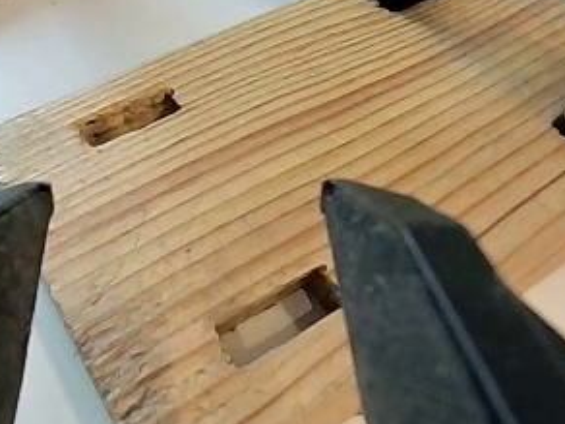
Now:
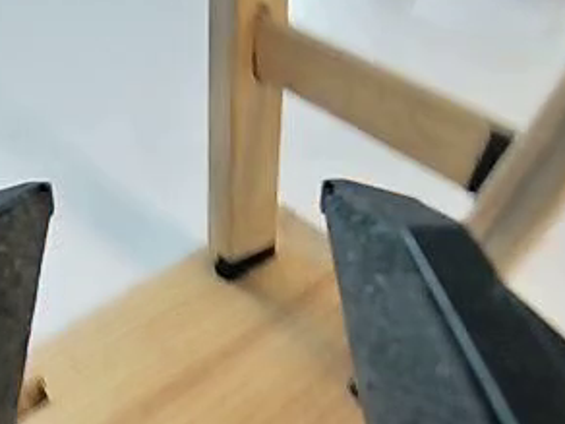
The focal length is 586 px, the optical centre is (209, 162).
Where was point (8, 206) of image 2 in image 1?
on the gripper
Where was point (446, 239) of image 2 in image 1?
on the gripper
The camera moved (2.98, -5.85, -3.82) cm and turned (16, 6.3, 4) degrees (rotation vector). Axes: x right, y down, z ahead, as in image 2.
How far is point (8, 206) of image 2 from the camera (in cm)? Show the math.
Same point in image 1: it moves with the camera, so can't triangulate
Estimated depth: about 8.7 cm
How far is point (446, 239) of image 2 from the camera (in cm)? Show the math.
Same point in image 1: it moves with the camera, so can't triangulate
Estimated depth: about 7.2 cm
